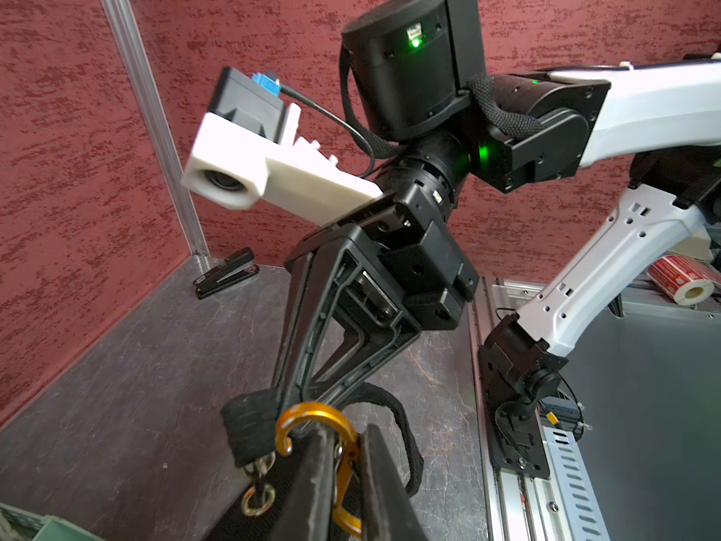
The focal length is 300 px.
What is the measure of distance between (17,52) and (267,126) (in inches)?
24.64

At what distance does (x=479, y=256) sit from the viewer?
2.341 ft

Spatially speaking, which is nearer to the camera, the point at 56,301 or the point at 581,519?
the point at 581,519

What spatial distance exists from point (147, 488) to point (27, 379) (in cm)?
32.1

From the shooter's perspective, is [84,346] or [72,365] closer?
[72,365]

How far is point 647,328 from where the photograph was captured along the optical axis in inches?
24.25

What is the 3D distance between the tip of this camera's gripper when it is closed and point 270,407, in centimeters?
4.1

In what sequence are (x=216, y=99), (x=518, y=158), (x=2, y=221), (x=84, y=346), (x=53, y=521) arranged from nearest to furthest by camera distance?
(x=216, y=99) < (x=518, y=158) < (x=53, y=521) < (x=2, y=221) < (x=84, y=346)

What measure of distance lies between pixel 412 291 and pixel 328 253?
0.151 feet

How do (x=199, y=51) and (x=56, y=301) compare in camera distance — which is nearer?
(x=56, y=301)

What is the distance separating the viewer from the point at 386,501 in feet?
0.215

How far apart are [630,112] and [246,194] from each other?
25.8 centimetres

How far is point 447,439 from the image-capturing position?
446 mm

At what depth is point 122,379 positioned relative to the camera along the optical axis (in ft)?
1.679

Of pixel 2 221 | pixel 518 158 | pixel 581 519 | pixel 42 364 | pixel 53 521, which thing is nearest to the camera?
pixel 518 158

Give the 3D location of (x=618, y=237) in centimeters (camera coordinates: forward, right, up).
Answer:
(34.2, 28.0, 3.3)

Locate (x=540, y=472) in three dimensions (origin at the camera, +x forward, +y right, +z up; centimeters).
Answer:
(40.6, 23.2, -24.5)

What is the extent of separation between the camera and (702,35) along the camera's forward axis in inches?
17.91

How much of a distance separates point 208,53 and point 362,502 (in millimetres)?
754

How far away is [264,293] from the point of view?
2.276 feet

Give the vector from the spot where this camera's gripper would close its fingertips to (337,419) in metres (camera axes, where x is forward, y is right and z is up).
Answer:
(-0.006, -0.003, 0.009)

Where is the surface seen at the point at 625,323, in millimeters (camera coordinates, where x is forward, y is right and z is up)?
(627, 524, -97)

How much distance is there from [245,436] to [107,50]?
0.788 meters

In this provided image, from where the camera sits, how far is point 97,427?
44.7cm

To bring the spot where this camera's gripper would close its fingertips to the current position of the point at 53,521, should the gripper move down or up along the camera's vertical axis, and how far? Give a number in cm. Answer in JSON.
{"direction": "down", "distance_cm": 18.4}

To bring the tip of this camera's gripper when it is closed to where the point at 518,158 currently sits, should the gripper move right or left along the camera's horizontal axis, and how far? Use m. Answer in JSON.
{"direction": "right", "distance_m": 0.100}

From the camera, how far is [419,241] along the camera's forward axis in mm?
135
